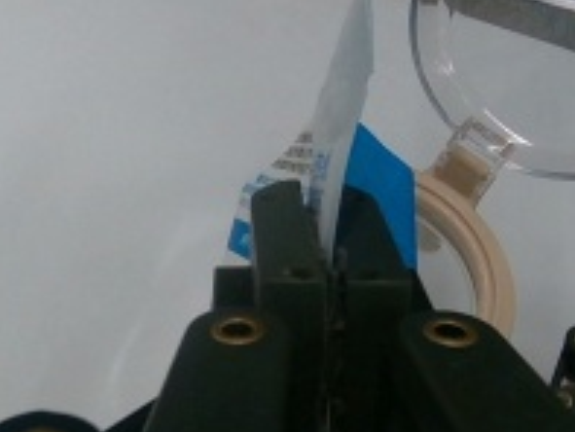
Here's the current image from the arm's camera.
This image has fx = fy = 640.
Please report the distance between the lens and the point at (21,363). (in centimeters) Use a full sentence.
The point at (21,363) lies at roughly 23.8 cm from the camera.
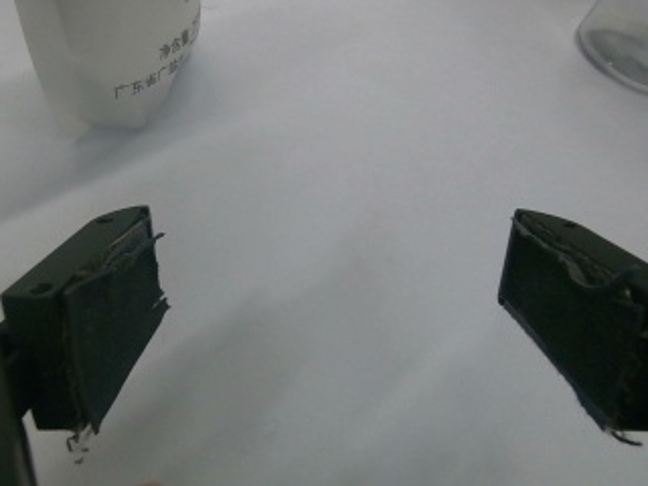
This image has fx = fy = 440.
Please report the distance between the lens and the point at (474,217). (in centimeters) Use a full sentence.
The point at (474,217) lies at roughly 18.3 cm from the camera.
